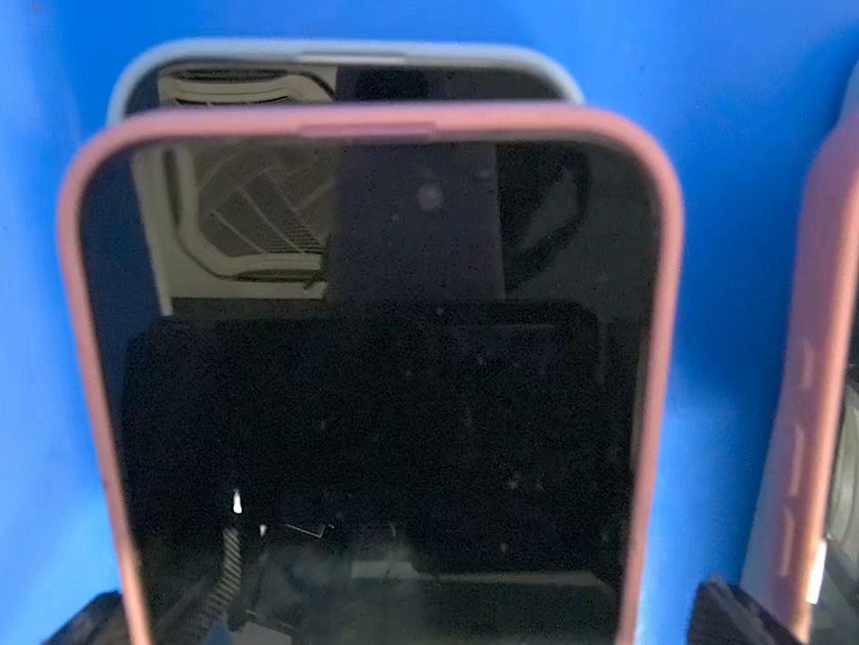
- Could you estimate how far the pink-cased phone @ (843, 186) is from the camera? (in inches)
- About 3.3in
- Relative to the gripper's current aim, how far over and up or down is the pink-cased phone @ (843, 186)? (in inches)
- 2.5in to the right, 2.4in up
